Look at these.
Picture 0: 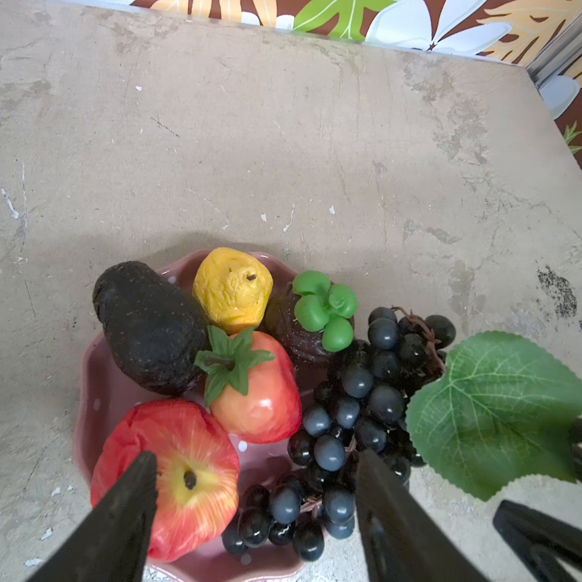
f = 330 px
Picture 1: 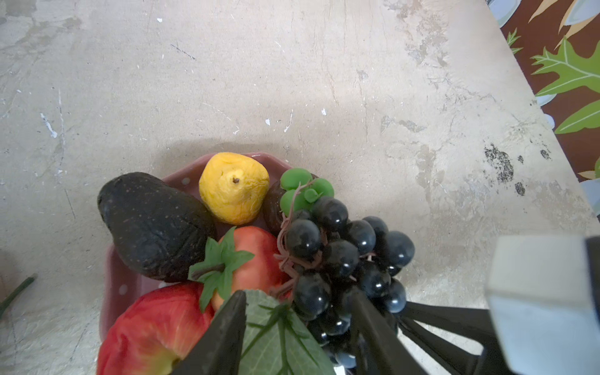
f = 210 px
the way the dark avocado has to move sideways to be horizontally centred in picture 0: right.
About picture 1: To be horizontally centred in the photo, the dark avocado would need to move right.
